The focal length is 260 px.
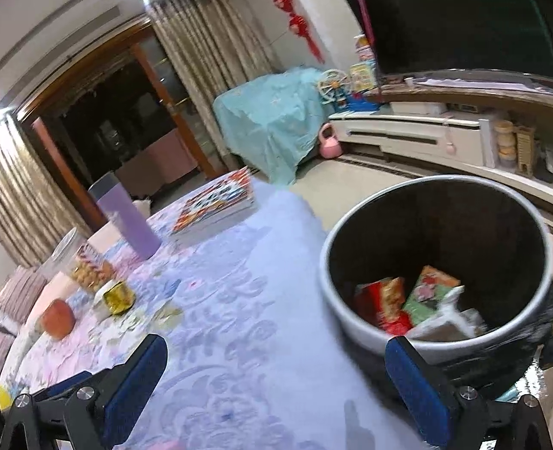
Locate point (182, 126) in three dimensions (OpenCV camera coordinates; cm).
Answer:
(-99.6, -108.3, 257.5)

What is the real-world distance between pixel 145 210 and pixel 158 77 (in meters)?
1.452

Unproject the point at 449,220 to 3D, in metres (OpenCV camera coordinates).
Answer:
(0.197, -0.011, 0.254)

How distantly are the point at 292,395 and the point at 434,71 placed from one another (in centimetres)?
145.0

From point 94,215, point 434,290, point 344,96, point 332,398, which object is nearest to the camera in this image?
point 332,398

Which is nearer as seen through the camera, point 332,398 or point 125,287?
point 332,398

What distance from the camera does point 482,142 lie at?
0.815m

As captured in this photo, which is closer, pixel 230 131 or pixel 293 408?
pixel 293 408

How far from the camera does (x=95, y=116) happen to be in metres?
2.730

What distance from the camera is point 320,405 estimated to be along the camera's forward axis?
0.139m

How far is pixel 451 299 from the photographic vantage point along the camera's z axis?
0.643 feet

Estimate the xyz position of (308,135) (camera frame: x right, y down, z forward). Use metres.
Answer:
(0.229, -0.661, 1.845)

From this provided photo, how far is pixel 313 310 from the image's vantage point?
0.675 feet

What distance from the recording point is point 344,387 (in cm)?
14.3

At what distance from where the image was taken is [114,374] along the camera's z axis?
2.64 inches

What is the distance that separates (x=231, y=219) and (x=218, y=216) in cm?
2.2

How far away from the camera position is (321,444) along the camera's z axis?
0.115 meters

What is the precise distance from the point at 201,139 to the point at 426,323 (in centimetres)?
290.4

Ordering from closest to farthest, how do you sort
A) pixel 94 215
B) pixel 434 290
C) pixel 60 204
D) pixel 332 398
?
pixel 332 398 → pixel 434 290 → pixel 60 204 → pixel 94 215

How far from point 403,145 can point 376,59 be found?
1.681 feet

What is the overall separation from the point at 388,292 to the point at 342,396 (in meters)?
0.143

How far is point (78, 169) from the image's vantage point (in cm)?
280.9

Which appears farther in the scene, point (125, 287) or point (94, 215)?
point (94, 215)
